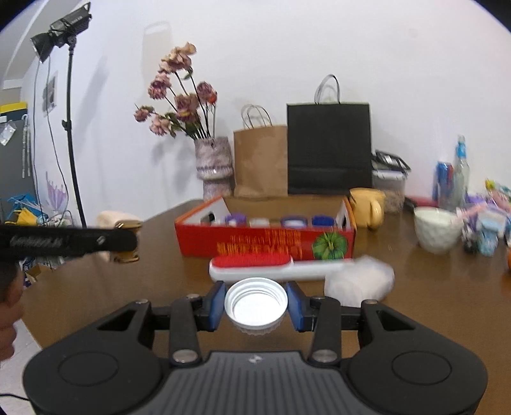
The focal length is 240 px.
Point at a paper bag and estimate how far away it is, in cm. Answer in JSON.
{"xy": [259, 147], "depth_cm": 75.4}
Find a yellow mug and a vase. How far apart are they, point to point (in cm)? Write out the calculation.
Yellow mug: pixel (366, 202), depth: about 52.2 cm
Vase: pixel (213, 156), depth: about 76.5 cm
Difference in the image plane: about 44.5 cm
Depth difference = 76.5 - 52.2 = 24.3 cm
Total distance = sqrt(difference in the image plane^2 + depth difference^2) = sqrt(44.5^2 + 24.3^2) = 50.7 cm
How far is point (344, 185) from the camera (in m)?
0.648
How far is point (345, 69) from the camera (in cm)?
60.7
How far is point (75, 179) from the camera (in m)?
0.789
